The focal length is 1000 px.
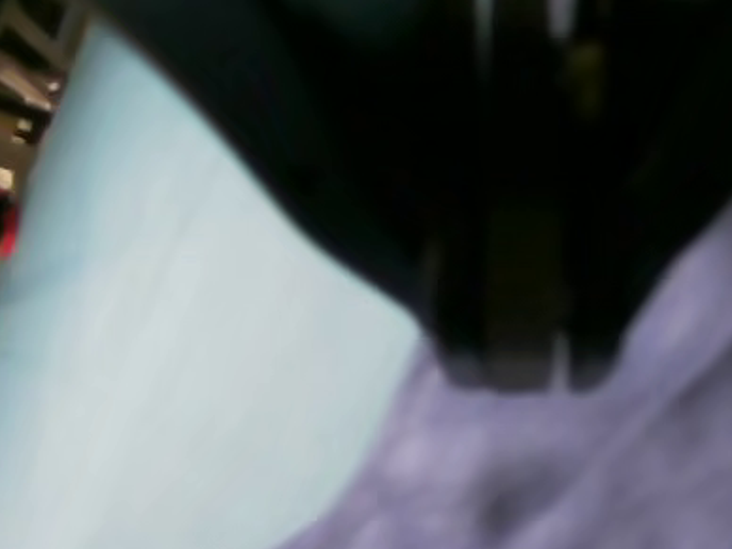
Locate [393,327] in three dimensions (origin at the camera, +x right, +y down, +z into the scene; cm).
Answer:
(0.7, 1.4, 26.0)

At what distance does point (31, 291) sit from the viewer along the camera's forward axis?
79.9cm

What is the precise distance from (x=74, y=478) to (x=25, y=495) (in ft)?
0.341

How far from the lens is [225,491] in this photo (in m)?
0.335

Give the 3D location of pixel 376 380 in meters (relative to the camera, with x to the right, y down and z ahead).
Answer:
(0.003, 0.027, 0.261)

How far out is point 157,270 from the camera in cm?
49.0

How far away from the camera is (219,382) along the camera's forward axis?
1.216 feet

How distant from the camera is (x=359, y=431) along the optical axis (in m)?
0.260

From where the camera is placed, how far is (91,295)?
606mm

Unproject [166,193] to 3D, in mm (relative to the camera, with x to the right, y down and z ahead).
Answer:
(-99, -41, 519)

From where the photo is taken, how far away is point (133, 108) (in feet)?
2.223

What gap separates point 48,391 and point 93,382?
10.4 cm

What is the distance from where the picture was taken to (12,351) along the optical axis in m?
0.790

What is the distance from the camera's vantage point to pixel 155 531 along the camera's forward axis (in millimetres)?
388
